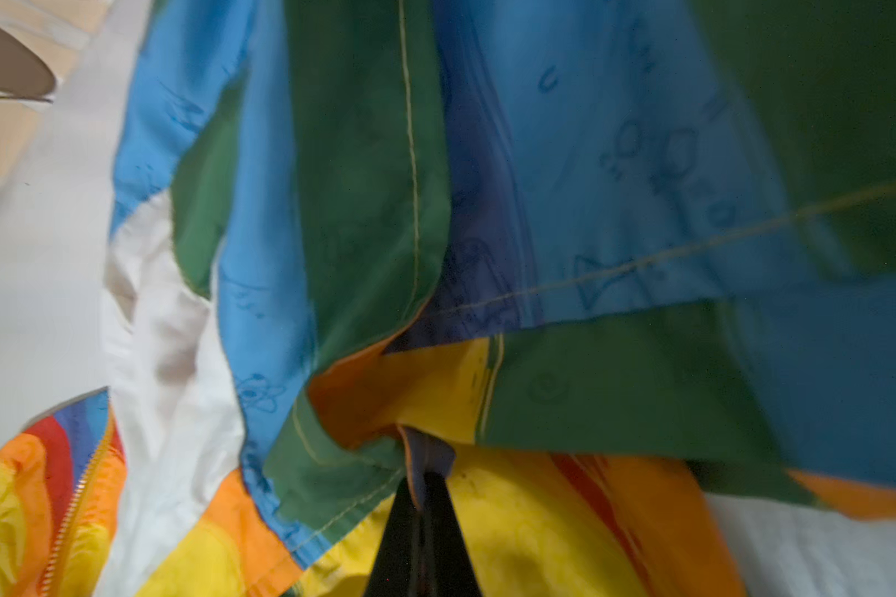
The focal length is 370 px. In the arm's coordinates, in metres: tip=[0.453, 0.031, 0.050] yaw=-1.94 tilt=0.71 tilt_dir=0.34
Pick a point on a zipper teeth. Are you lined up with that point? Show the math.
Zipper teeth: pixel (106, 440)
Spot straight below the gripper: (468, 449)
Error right in the image ≈ -0.260 m
Error up in the image ≈ -0.040 m (as if seen from straight overhead; perspective puts the point's pixel above the landing spot)
Image right, in the arm's axes = (cos(yaw), sin(yaw)) = (cos(-1.94), sin(-1.94)) = (-0.361, -0.933)
Image up, in the arm's axes = (-sin(yaw), cos(yaw)) = (0.933, -0.361)
Move = error right × image right + error up × image up = -0.260 × (-0.361, -0.933) + (-0.040) × (0.933, -0.361) = (0.057, 0.257) m
New position = tip + move = (0.453, 0.031) + (0.057, 0.257) = (0.510, 0.288) m
Distance to move = √(0.057² + 0.257²) = 0.263 m
Lined up (within 0.02 m)? 0.263 ≥ 0.02, so no
